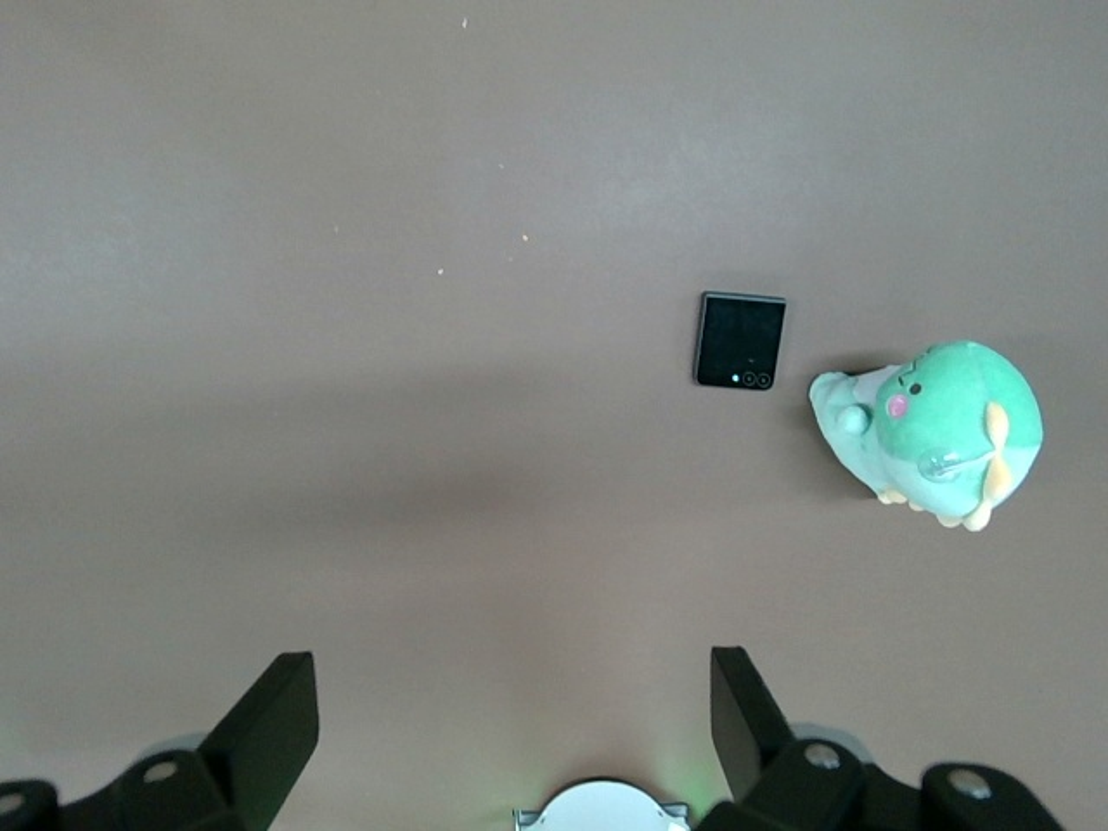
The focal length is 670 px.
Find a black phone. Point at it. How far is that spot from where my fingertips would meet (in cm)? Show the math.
Where the fingertips would meet: pixel (514, 662), depth ~ 16.4 cm
Black phone: pixel (740, 324), depth ~ 59.2 cm
Forward = object depth - fingertip depth = 59.2 - 16.4 = 42.8 cm
Right of the fingertips ~ 17.1 cm
Down from the fingertips ~ -14.3 cm
Straight-line distance = sqrt(forward**2 + right**2 + down**2) = sqrt(42.8**2 + 17.1**2 + (-14.3)**2) = 48.3 cm
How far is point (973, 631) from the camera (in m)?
0.662
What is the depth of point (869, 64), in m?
0.550
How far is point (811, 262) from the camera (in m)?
0.587
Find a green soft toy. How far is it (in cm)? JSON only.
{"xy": [940, 431], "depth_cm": 44.8}
